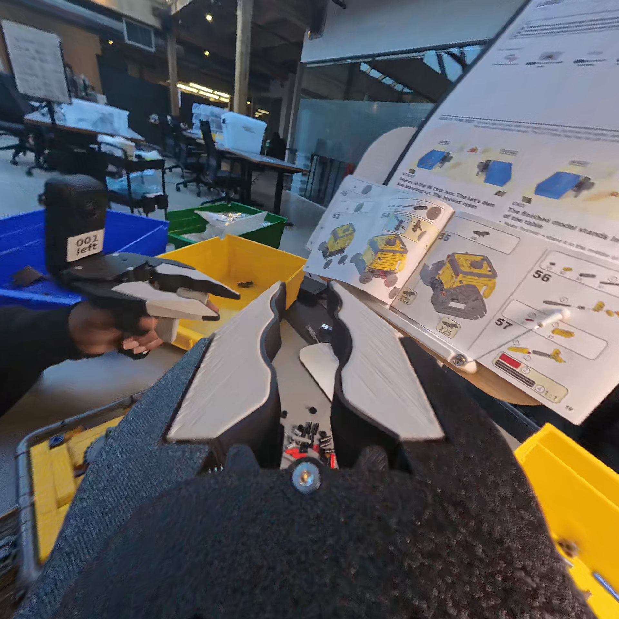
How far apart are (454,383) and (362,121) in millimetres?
5573

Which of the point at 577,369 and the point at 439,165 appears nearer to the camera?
the point at 577,369

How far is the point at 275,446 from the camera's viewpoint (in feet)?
1.004

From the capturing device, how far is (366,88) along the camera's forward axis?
447.4 cm

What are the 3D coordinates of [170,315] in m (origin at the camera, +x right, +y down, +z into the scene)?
(-0.131, 0.006, 0.244)

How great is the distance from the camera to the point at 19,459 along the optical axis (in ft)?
0.600

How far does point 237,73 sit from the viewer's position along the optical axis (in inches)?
173.71

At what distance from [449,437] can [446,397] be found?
1.2 cm

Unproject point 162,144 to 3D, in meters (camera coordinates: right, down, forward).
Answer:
(-2.793, -3.124, 4.929)

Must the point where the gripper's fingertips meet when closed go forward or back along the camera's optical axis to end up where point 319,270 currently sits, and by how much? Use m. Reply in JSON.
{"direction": "forward", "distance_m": 0.214}

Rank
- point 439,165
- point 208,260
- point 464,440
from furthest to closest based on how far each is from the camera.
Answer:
point 208,260 > point 439,165 > point 464,440

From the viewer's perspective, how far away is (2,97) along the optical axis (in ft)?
10.045

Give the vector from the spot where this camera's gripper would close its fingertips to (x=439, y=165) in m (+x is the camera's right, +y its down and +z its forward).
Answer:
(0.157, -0.159, 0.162)

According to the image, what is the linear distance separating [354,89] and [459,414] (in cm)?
610.6

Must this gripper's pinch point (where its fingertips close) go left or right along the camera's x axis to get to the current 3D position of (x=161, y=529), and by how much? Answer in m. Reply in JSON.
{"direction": "left", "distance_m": 0.025}

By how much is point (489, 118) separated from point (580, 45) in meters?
0.104

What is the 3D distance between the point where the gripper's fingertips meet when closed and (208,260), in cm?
47.8

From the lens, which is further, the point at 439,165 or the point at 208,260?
the point at 208,260

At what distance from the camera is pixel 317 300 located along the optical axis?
622 mm

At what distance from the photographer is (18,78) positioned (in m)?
1.472

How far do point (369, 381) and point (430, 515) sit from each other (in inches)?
1.36

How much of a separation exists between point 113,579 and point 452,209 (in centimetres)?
34.9

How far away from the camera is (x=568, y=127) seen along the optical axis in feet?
0.828

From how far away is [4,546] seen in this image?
167 millimetres

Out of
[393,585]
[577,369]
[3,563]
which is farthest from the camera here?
[577,369]

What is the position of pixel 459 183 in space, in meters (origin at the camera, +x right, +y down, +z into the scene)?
(0.171, -0.144, 0.296)
